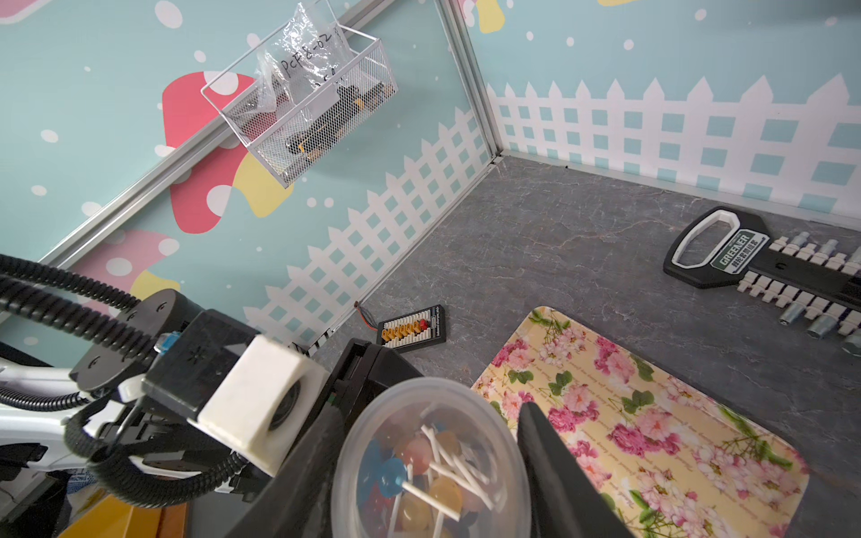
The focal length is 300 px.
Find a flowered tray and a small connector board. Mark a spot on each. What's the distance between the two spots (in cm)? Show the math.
Flowered tray: pixel (692, 473), depth: about 31.0 cm
Small connector board: pixel (410, 331), depth: about 57.3 cm
Offset in the image plane: about 31.1 cm
Depth offset = 57.3 - 31.0 = 26.3 cm
Total distance = sqrt(offset in the image plane^2 + depth offset^2) = sqrt(31.1^2 + 26.3^2) = 40.7 cm
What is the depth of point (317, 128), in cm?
46.3
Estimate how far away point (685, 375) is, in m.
0.36
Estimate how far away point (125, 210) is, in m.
0.48
